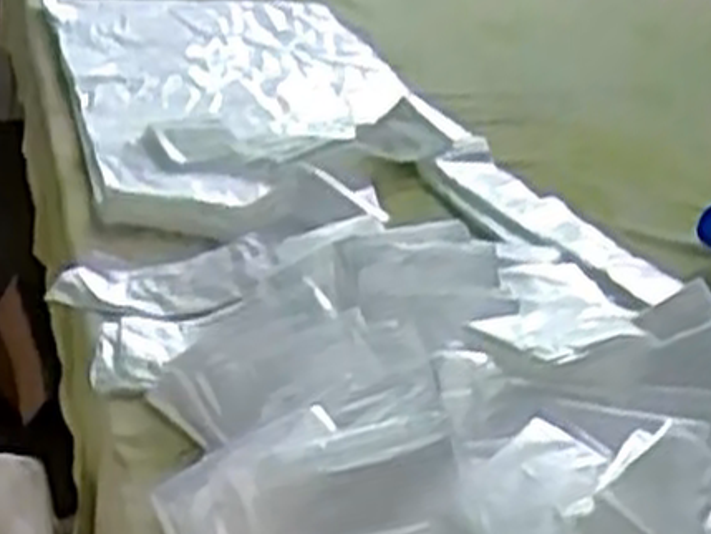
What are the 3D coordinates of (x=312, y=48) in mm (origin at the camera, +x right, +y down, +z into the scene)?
(-46, -237, 1438)

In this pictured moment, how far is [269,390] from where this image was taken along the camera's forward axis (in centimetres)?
65.4

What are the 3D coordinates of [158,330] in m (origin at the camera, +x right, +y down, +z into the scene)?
(-0.114, 0.037, 0.767)

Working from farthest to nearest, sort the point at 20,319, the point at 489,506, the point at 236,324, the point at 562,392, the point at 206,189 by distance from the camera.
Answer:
the point at 20,319 → the point at 206,189 → the point at 236,324 → the point at 562,392 → the point at 489,506

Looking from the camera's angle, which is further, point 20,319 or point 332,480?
point 20,319

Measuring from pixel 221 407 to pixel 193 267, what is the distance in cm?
20.8

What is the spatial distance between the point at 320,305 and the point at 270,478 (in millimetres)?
165

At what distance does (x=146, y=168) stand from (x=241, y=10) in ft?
1.609

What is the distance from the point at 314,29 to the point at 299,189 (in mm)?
548

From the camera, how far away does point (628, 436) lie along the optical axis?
592 mm

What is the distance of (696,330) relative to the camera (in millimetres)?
680

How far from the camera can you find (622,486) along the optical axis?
1.814ft

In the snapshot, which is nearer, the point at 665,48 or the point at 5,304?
the point at 665,48

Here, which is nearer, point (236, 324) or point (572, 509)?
point (572, 509)

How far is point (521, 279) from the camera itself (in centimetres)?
79.1

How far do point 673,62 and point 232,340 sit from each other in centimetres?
90.0

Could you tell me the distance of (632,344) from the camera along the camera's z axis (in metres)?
0.683

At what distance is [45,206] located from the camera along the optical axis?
1.171m

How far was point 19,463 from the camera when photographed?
77.1cm

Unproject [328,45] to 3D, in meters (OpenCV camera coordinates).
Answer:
(-0.028, -0.236, 1.411)

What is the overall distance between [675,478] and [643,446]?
22mm

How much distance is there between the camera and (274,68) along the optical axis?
51.18 inches

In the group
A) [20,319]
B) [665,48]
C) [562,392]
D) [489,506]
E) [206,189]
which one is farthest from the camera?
[20,319]
